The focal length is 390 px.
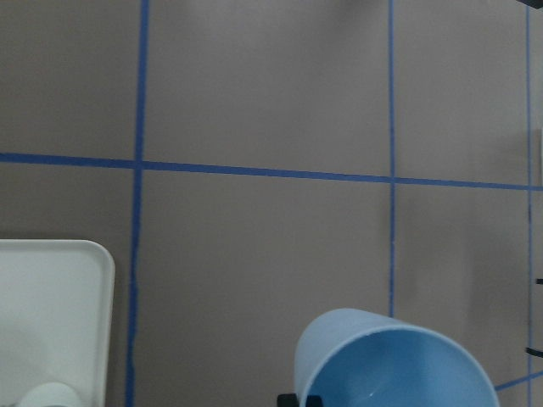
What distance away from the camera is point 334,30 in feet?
1.972

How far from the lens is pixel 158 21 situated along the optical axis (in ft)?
1.582

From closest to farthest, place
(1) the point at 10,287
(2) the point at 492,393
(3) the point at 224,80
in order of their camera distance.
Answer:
(2) the point at 492,393 < (1) the point at 10,287 < (3) the point at 224,80

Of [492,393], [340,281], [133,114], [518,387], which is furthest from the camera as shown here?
[518,387]

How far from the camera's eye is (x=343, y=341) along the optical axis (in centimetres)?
19.6

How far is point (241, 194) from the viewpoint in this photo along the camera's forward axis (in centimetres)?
51.9

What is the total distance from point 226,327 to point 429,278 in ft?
1.195

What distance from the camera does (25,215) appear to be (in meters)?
0.409

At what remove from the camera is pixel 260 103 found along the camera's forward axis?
53.8 centimetres

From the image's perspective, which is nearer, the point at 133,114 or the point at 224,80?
the point at 133,114

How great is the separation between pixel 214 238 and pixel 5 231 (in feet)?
0.729

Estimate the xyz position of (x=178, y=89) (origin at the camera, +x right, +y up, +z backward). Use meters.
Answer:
(-0.116, 0.144, -0.489)

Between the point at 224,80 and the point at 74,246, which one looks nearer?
the point at 74,246

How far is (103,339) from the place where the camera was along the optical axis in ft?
1.423

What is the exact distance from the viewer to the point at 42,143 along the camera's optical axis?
42.0cm

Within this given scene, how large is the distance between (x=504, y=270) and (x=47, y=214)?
2.525 feet

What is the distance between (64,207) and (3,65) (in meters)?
0.158

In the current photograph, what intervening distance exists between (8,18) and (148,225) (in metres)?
0.263

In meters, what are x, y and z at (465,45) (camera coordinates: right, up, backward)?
(0.362, 0.301, -0.736)

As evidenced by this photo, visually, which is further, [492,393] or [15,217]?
[15,217]

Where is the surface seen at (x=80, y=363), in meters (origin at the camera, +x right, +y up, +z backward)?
(-0.206, -0.169, -0.422)

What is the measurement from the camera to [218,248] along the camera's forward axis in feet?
1.645

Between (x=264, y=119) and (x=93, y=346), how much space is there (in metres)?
0.345
